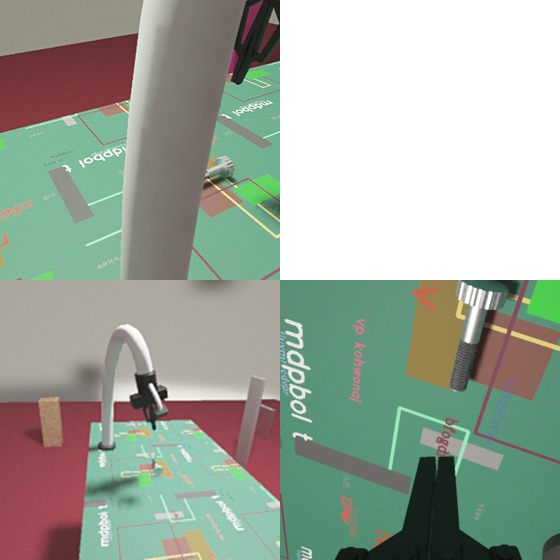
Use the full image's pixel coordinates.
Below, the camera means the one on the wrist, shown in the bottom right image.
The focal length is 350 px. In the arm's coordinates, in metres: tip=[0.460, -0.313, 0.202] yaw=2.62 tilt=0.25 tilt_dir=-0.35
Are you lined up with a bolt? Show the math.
Bolt: at (474, 323)
Spot straight below the gripper: (504, 317)
Error right in the image ≈ -0.020 m
Error up in the image ≈ 0.003 m
Image right, in the arm's axes = (cos(yaw), sin(yaw)) = (cos(2.62), sin(2.62)) = (-0.867, 0.498)
Image up, in the arm's axes = (-sin(yaw), cos(yaw)) = (-0.498, -0.867)
Move = error right × image right + error up × image up = -0.020 × (-0.867, 0.498) + 0.003 × (-0.498, -0.867) = (0.016, -0.013) m
Goal = tip + move = (0.460, -0.313) + (0.016, -0.013) = (0.476, -0.326) m
Distance to move = √(0.016² + (-0.013)²) = 0.021 m
Lined up (within 0.02 m)? 0.021 ≥ 0.02, so no
